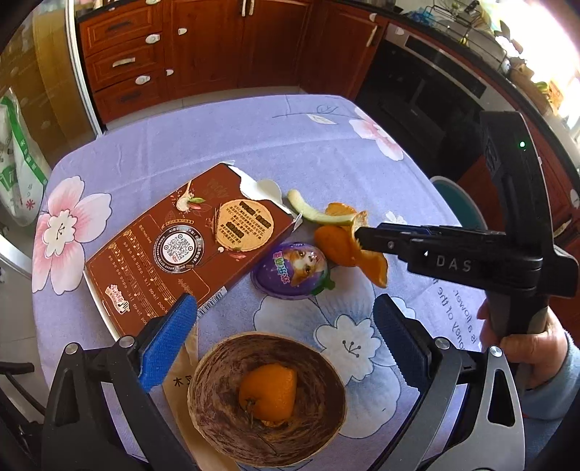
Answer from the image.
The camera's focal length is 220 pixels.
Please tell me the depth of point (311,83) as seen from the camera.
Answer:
1126 mm.
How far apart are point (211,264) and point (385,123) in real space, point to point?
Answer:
962 mm.
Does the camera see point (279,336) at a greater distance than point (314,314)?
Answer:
No.
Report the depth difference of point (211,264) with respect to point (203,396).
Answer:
44 mm.
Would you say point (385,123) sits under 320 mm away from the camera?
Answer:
No.
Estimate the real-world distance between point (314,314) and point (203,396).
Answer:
114 mm.
